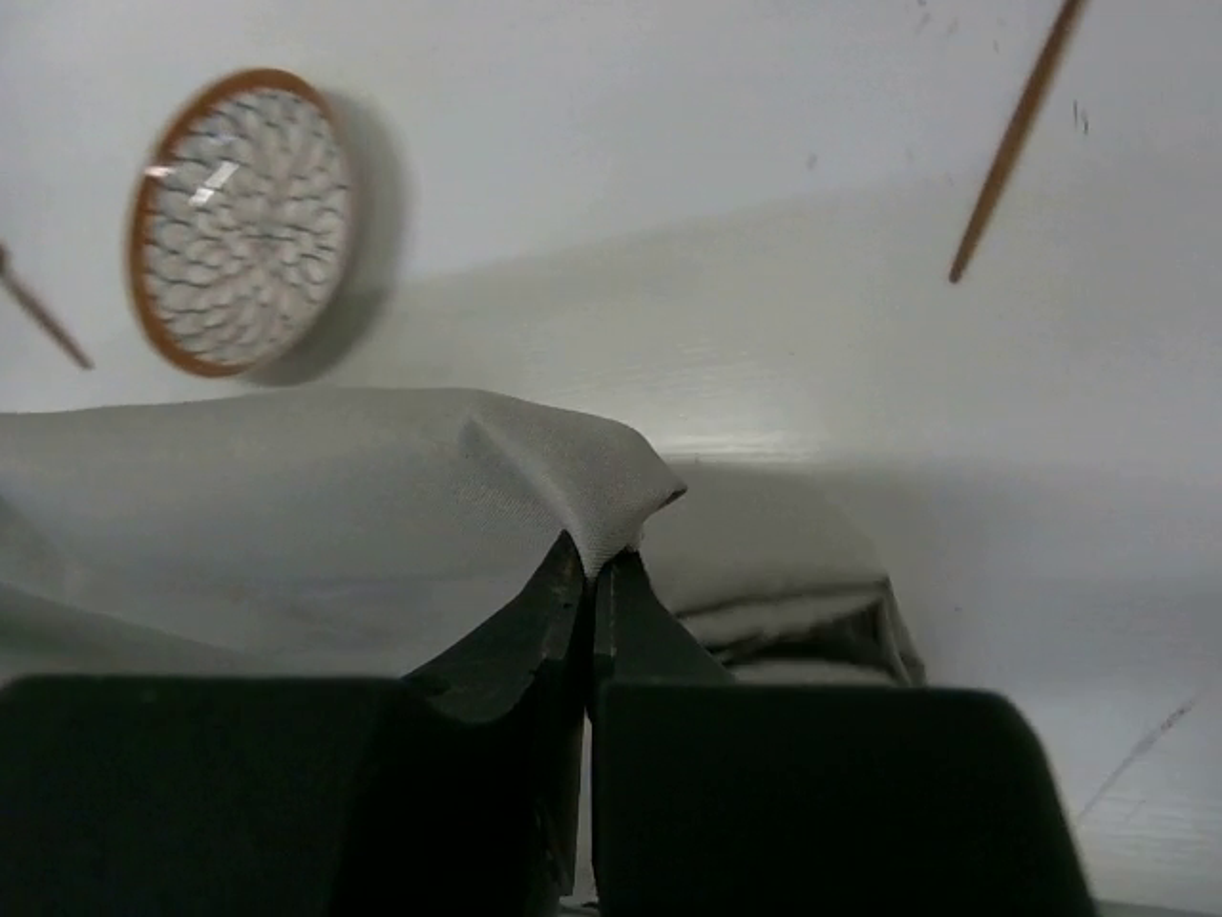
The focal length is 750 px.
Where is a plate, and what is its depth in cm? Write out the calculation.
Pixel: (239, 247)
Opposite edges: (240, 73), (240, 371)
Apparent size = 371 - 73 = 298 px
Physical size ≈ 20.2 cm
Depth = focal length × physical size / apparent size = 750 × 20.2 / 298 = 50.8 cm
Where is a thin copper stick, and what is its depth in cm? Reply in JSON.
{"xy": [1045, 67], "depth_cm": 33.4}
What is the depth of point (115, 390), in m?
0.564
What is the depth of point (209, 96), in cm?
50.8
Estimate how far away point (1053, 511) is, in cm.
32.0
